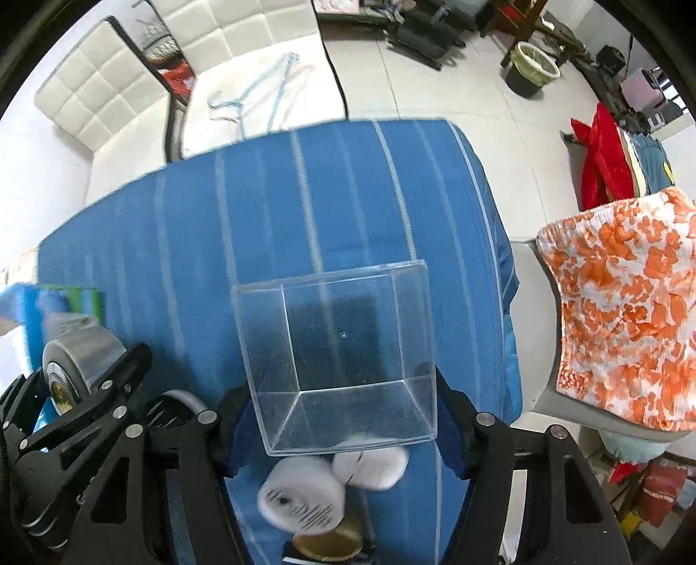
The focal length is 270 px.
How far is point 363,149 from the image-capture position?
0.581 feet

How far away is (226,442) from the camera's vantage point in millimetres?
65

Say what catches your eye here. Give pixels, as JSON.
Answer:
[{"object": "orange-patterned fabric", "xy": [627, 330]}, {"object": "clear square plastic box", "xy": [339, 348]}]

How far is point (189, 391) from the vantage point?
18.0 cm

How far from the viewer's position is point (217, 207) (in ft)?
0.60

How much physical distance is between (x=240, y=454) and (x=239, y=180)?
184 mm

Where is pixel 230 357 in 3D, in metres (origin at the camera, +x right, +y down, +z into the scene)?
(-0.083, 0.044, 0.179)

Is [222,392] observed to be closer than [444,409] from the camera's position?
No

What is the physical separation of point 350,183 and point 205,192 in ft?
0.38

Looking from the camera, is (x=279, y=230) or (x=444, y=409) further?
(x=279, y=230)

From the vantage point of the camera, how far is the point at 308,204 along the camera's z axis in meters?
0.18

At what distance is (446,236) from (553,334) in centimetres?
47.7

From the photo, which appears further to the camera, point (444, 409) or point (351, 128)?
point (351, 128)

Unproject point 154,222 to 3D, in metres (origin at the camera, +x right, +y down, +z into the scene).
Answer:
(-0.165, -0.064, 0.184)

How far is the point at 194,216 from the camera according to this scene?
183 millimetres

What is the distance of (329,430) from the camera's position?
0.314 ft

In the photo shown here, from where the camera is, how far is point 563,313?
41.7 cm

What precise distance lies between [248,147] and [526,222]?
0.83m
